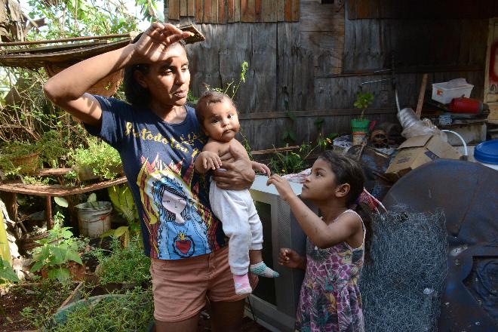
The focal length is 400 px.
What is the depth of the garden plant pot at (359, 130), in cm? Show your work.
Opposite edges: (359, 118), (359, 144)
Actual span ≈ 37.9 cm
Apparent span = 144 − 118 = 26 px
Depth = focal length × actual span ÷ apparent span = 400 × 37.9 ÷ 26 = 583.1 cm
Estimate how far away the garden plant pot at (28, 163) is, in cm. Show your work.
Opposite edges: (13, 162), (40, 162)
Actual span ≈ 30.1 cm
Apparent span = 40 − 13 = 27 px
Depth = focal length × actual span ÷ apparent span = 400 × 30.1 ÷ 27 = 445.9 cm
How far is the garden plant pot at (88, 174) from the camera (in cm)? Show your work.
Opposite edges: (79, 179), (97, 176)
Actual span ≈ 20.1 cm
Apparent span = √((97 − 79)² + (179 − 176)²) = 18 px
Depth = focal length × actual span ÷ apparent span = 400 × 20.1 ÷ 18 = 446.7 cm
